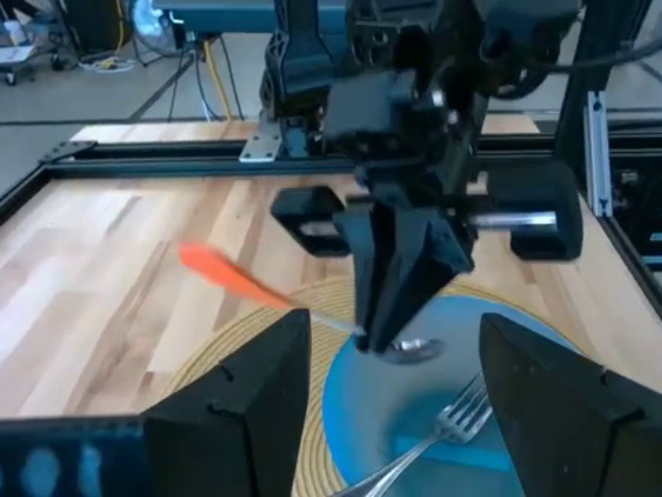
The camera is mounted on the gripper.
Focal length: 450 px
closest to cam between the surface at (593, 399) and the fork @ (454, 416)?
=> the surface at (593, 399)
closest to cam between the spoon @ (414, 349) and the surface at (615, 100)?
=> the spoon @ (414, 349)
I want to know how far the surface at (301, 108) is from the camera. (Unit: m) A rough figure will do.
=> ~0.57 m
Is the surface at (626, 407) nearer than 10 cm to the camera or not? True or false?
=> true
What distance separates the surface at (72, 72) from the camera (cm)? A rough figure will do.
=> ~370 cm
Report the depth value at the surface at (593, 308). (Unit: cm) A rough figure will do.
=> ~39 cm
